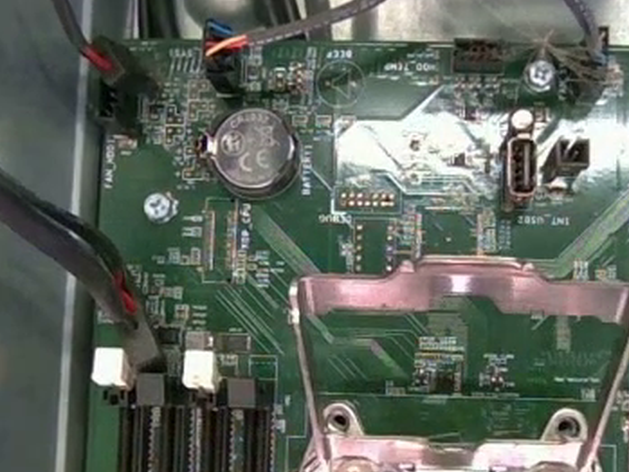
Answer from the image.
The image puts the surface at (364, 141) at a depth of 18.3 centimeters.
The surface at (300, 402) has a depth from the camera of 17.3 centimeters.
The surface at (364, 141) and the surface at (469, 433) sit about 7.7 centimeters from each other.
The surface at (253, 204) is at a depth of 18.4 centimeters.
The actual distance between the surface at (253, 204) and the surface at (163, 254) is close to 2.6 centimeters.
